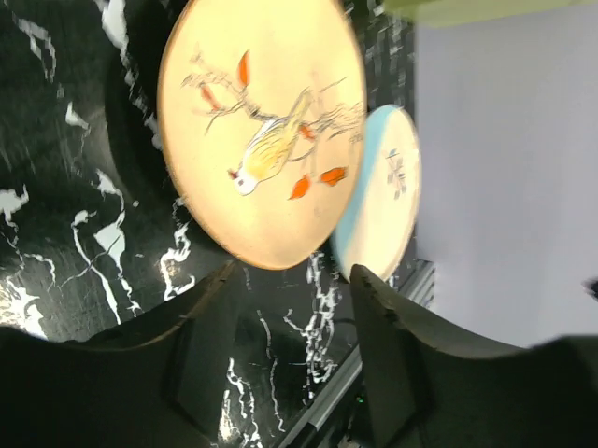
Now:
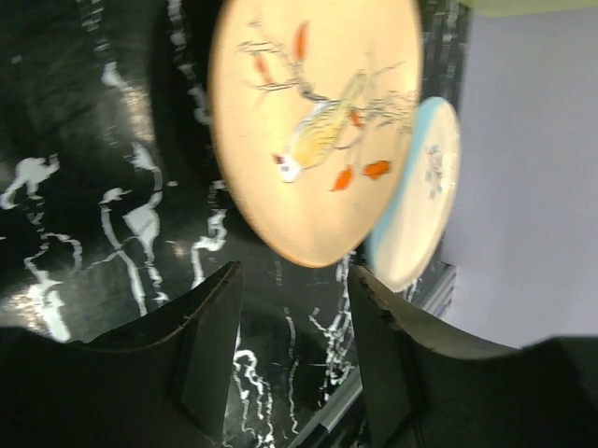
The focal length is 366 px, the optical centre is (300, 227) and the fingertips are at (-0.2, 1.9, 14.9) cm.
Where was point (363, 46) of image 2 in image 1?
[306, 67]
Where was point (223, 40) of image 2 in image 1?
[166, 77]
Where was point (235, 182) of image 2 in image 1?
[192, 198]
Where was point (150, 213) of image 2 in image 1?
[118, 231]
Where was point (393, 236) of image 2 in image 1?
[360, 237]
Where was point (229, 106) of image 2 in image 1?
[180, 133]
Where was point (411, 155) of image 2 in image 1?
[366, 160]
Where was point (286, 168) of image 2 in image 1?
[241, 182]
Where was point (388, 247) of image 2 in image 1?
[356, 248]
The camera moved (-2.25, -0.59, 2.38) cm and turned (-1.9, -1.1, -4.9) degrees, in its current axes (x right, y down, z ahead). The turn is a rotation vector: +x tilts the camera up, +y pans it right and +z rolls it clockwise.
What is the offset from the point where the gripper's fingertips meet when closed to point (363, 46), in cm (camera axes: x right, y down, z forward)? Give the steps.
Match in image 1: (306, 67)
Lens distortion: small
With the camera's turn undone = (306, 67) rotated by (1.9, 1.1, 4.9) degrees = (328, 54)
Disparity in x = 328 - 363 = -35 px
Pixels from centre = 328 - 300 = 28 px
Depth = (focal length * move right - pixels from centre * move ahead) / disparity = (366 * (-2.25) - 28 * 2.38) / (-35) = (-823.5 - 66.64) / (-35) = -890.14 / (-35) = 25.4 cm
Right of the camera ≈ 4.4 cm
Down from the camera ≈ -12.7 cm
Offset = (right, down, depth) - fingertips = (4.4, -12.7, 25.4) - (-0.2, 1.9, 14.9) = (4.6, -14.6, 10.5) cm
Between the fingers? no
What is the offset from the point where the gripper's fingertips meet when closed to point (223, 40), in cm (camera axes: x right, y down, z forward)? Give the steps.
Match in image 1: (166, 77)
Lens distortion: small
With the camera's turn undone = (166, 77) rotated by (1.9, 1.1, 4.9) degrees = (186, 53)
Disparity in x = 186 - 223 = -37 px
Pixels from centre = 186 - 300 = -114 px
Depth = (focal length * move right - pixels from centre * move ahead) / disparity = (366 * (-2.25) - (-114) * 2.38) / (-37) = (-823.5 - (-271.32)) / (-37) = -552.18 / (-37) = 14.9 cm
Right of the camera = (x - centre x) * depth / focal length = (223 - 300) * 14.9 / 366 = -3.1 cm
Down from the camera = (y - centre y) * depth / focal length = (40 - 227) * 14.9 / 366 = -7.6 cm
Offset = (right, down, depth) - fingertips = (-3.1, -7.6, 14.9) - (-0.2, 1.9, 14.9) = (-2.9, -9.5, 0.0) cm
Between the fingers? no
